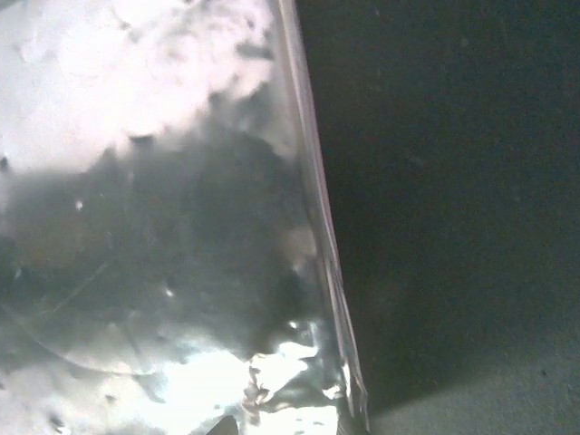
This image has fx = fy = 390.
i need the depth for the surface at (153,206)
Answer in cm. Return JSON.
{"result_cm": 11.9}
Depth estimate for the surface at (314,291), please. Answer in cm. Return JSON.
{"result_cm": 11.1}
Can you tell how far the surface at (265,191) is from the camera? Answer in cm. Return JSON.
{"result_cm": 11.1}
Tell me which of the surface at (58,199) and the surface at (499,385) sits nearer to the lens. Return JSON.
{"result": "surface at (499,385)"}
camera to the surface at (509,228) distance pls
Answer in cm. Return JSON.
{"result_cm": 9.8}
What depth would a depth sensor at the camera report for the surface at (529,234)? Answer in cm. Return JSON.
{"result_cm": 9.7}
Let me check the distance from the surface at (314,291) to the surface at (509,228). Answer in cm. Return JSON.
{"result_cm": 5.3}
